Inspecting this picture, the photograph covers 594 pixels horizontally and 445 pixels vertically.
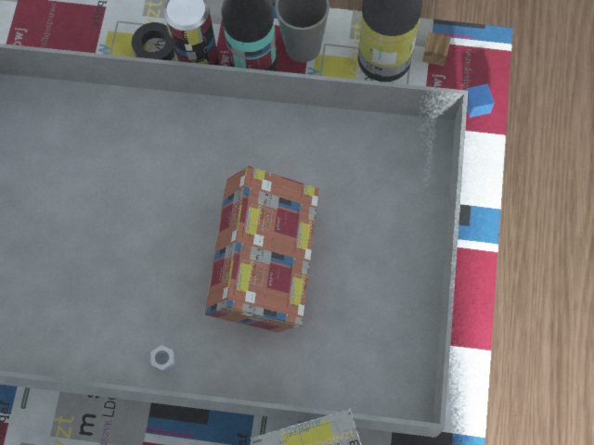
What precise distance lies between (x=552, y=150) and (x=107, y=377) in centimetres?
110.8

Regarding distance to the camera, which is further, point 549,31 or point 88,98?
point 549,31

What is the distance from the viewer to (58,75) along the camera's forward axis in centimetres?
119.9

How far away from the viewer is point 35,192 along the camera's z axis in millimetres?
1159

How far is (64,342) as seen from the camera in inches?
43.12

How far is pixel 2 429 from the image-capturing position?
41.97 inches

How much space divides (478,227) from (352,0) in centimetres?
97.1

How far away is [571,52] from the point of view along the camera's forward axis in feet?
6.318

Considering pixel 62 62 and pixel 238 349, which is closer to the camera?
pixel 238 349

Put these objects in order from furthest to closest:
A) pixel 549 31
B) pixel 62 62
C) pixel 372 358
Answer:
pixel 549 31 > pixel 62 62 > pixel 372 358

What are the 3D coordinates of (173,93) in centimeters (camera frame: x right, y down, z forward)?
(-15.9, -16.6, 120.1)

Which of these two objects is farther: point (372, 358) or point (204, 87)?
point (204, 87)

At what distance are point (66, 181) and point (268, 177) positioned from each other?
27.1 centimetres

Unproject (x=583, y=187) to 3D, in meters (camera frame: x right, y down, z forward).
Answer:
(0.559, -0.068, 1.826)

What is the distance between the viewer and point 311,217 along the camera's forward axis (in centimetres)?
108.4

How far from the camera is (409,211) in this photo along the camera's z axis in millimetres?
1142

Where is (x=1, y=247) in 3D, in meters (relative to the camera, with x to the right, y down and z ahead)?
(-0.359, 0.030, 1.136)

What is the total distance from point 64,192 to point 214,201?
0.187 metres

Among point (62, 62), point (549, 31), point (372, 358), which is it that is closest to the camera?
point (372, 358)

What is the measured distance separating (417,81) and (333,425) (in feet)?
1.641

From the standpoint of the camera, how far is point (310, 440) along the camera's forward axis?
893 millimetres

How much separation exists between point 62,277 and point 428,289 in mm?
437

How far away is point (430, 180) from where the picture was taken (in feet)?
3.789
